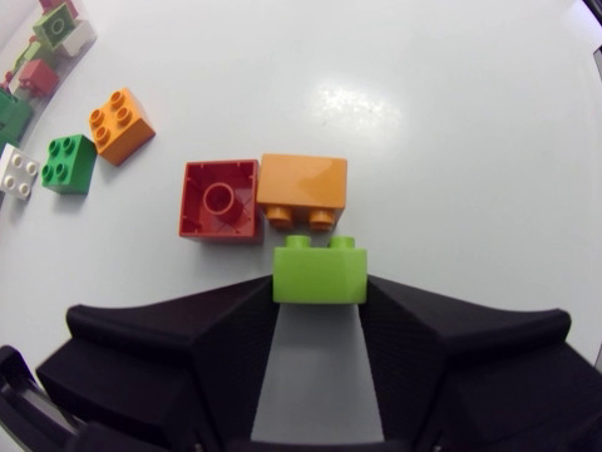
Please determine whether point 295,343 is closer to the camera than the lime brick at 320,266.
No
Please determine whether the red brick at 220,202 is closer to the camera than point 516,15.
Yes
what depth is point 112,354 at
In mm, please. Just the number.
41
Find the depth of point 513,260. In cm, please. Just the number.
12.1
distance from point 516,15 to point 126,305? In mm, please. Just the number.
388
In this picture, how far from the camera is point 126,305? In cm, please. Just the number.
12.5
